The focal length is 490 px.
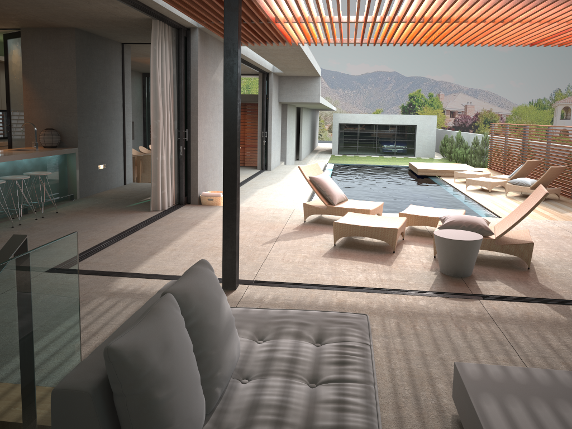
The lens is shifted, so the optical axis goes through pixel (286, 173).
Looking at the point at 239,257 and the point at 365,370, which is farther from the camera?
the point at 239,257

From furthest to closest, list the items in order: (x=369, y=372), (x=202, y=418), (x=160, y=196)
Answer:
(x=160, y=196)
(x=369, y=372)
(x=202, y=418)

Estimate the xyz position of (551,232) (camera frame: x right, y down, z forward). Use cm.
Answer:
(373, 84, 692)

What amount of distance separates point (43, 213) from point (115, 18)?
314 cm

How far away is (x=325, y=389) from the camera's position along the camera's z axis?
81.4 inches

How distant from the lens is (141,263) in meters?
5.12

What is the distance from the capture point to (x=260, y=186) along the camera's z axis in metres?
13.0

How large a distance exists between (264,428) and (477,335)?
2.26 metres

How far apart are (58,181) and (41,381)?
700 cm

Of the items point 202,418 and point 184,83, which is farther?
point 184,83

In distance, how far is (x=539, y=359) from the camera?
3189 mm

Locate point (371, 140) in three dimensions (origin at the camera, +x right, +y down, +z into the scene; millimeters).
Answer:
(5769, -2192, 33212)

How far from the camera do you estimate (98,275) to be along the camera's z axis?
183 inches

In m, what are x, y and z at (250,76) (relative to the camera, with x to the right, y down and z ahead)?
(-1.32, -3.58, 18.37)

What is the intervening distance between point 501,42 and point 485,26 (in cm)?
163

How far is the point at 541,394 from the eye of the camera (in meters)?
2.33

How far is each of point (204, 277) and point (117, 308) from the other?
2.10 m

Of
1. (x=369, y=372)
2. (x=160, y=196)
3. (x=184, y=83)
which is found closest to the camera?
(x=369, y=372)

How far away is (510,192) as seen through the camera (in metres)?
12.8

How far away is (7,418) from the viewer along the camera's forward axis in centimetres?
184

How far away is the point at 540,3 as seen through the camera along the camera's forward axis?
203 inches

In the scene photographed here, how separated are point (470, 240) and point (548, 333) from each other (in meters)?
1.30
